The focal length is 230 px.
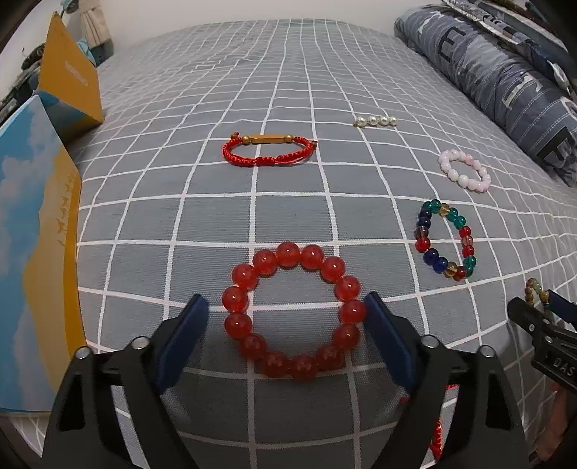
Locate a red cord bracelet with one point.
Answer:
[270,150]

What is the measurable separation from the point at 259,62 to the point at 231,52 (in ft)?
0.579

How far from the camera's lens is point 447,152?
0.644 ft

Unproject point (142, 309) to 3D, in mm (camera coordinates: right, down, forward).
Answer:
(-83, 43, 106)

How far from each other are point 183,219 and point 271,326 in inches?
3.46

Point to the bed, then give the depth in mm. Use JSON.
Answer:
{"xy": [286, 89], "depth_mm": 278}

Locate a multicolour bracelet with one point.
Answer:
(446,240)

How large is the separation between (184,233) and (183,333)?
0.072 m

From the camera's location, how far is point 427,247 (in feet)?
0.427

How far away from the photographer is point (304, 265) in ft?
0.409

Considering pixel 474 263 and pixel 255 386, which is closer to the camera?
pixel 255 386

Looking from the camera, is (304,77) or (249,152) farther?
(304,77)

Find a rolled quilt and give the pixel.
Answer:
(508, 82)

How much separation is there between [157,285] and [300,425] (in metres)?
0.108

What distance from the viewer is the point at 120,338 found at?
0.095m

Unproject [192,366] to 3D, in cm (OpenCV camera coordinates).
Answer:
(-4.8, 6.6, 9.2)

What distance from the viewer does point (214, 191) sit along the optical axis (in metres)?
0.150

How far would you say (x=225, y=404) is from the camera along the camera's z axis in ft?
0.271

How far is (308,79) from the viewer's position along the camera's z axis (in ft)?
1.037

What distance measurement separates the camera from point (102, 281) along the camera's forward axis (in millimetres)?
112

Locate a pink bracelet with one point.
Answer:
(465, 170)

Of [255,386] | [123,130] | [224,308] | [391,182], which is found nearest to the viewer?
[255,386]
